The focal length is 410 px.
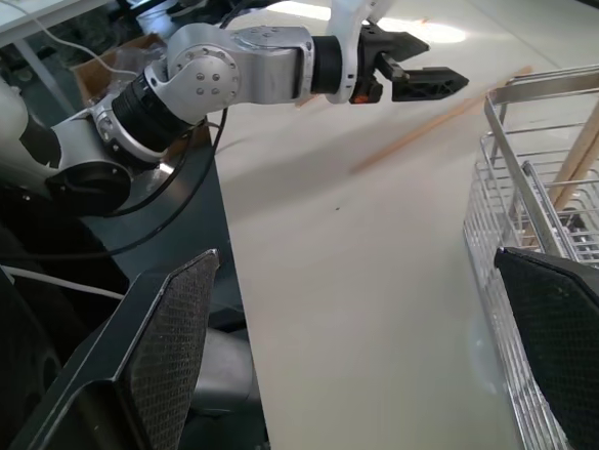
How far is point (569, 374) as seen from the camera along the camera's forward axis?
0.072 meters

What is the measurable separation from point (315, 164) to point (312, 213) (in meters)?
0.068

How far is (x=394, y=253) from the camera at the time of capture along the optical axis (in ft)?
1.127

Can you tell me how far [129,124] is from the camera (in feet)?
1.113

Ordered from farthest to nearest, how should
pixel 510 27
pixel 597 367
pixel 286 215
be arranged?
pixel 510 27 > pixel 286 215 > pixel 597 367

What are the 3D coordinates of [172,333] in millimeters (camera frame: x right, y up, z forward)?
(-23, -20, 72)

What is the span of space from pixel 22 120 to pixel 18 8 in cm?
98.2

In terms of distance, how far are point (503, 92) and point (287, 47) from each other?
17.0 cm

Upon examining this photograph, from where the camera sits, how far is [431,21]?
1.880 feet

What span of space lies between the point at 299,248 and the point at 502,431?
0.663 ft

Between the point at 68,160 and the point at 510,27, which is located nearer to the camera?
the point at 68,160

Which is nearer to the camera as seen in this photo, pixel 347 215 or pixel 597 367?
pixel 597 367

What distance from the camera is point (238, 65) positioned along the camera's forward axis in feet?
1.045

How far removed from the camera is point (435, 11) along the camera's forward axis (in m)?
0.585

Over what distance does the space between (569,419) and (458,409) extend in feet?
0.703

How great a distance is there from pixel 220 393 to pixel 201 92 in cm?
35.3

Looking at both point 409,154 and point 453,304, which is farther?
point 409,154

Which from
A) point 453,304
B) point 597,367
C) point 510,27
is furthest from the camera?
point 510,27

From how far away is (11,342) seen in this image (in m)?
0.226

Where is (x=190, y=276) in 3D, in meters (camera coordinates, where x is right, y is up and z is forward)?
(-0.022, -0.011, 0.083)

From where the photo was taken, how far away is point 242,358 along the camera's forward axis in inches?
20.66

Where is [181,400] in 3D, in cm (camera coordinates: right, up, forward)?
(-2.2, -3.3, 7.5)

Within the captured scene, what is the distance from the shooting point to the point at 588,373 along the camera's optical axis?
6.7 cm
